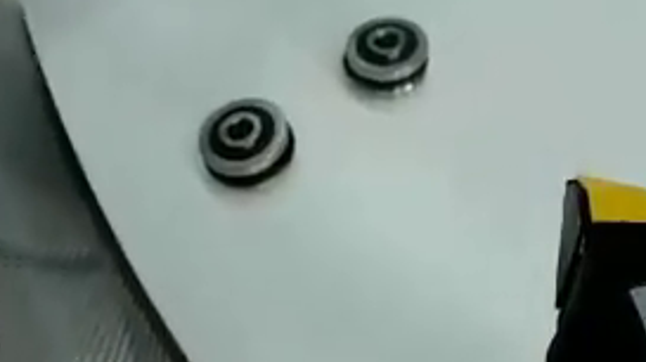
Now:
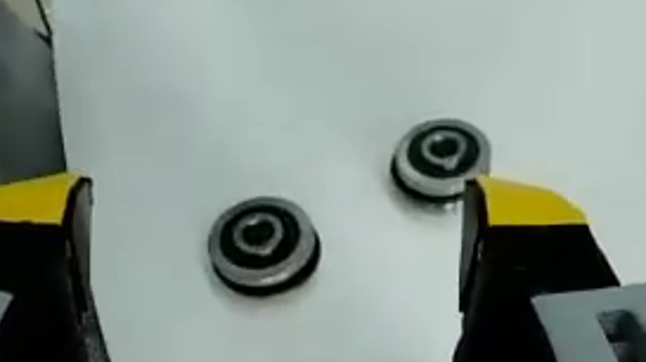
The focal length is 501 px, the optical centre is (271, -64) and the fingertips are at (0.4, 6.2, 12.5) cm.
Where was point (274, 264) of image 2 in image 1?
[256, 154]
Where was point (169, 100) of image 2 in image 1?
[131, 26]
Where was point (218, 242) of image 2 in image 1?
[208, 141]
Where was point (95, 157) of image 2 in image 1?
[77, 88]
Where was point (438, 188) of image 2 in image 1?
[385, 74]
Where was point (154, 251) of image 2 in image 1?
[149, 161]
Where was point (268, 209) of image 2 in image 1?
[247, 109]
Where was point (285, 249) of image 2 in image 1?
[264, 141]
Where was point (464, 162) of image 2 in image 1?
[404, 52]
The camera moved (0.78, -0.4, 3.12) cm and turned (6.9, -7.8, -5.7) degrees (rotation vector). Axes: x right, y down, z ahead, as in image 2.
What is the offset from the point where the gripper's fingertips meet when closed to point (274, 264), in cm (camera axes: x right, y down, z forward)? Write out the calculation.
Match in image 1: (256, 154)
Lens distortion: too large to triangulate
Estimated depth ≈ 15.3 cm
Right of the camera ≈ 0.1 cm
Down from the camera ≈ 11.8 cm
From the fingertips = (right, down, depth) − fingertips = (0.1, 11.8, 15.3) − (0.4, 6.2, 12.5) = (-0.3, 5.6, 2.8) cm
Would closing now pinch that exact spot? no
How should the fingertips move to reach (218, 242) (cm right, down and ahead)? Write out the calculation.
Match in image 1: (208, 141)
Lens distortion: too large to triangulate
Estimated depth ≈ 16.5 cm
Right of the camera ≈ -2.0 cm
Down from the camera ≈ 11.7 cm
From the fingertips = (right, down, depth) − fingertips = (-2.0, 11.7, 16.5) − (0.4, 6.2, 12.5) = (-2.4, 5.5, 4.0) cm
Would closing now pinch that exact spot? no
